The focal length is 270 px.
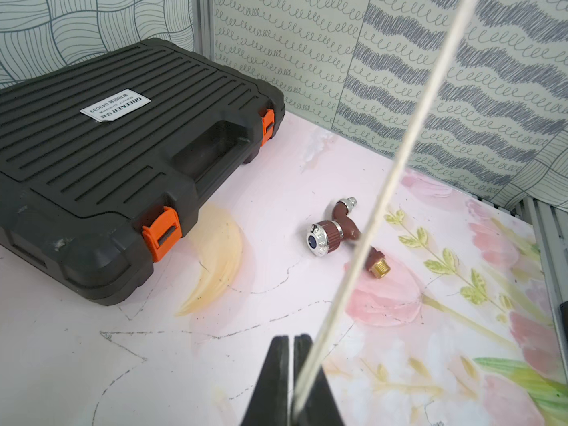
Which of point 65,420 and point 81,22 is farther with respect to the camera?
point 81,22

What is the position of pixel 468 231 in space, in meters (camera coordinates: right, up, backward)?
(0.289, -0.027, -0.415)

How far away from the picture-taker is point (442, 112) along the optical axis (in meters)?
0.477

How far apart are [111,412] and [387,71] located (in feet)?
1.874

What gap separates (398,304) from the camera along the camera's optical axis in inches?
12.66

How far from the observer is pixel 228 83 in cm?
41.8

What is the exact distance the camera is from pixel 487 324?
1.063 ft

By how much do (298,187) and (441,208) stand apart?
0.794 ft

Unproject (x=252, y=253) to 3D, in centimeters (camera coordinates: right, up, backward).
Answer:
(-3.8, -4.5, -33.2)

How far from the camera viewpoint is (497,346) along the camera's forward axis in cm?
30.8

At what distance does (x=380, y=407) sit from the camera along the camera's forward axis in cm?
25.6

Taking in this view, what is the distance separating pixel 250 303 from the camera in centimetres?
29.5

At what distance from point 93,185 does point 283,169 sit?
0.253 metres

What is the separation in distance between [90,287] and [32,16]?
0.352 metres

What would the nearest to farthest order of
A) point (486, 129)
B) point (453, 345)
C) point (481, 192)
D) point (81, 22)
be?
point (453, 345)
point (81, 22)
point (486, 129)
point (481, 192)

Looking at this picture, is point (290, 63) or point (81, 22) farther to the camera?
point (290, 63)

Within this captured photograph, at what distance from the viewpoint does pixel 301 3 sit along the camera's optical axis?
477mm

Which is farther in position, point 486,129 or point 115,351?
point 486,129

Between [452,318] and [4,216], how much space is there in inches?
17.97

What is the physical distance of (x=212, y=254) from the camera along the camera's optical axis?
323 millimetres

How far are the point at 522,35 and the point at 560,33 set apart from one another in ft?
0.135

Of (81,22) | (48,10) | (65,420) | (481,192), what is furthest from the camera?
(481,192)

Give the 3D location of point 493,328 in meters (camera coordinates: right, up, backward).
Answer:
(0.250, -0.128, -0.321)
